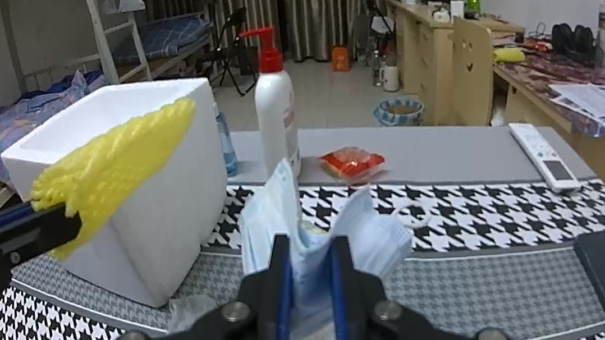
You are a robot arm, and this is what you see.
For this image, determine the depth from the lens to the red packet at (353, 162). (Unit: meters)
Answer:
0.436 m
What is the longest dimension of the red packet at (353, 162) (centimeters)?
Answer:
8.5 cm
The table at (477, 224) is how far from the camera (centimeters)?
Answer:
34.8 cm
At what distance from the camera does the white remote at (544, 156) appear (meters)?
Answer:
0.416 m
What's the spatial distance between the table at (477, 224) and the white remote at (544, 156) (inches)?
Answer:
7.2 in
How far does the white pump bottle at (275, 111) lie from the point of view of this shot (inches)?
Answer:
15.4 in
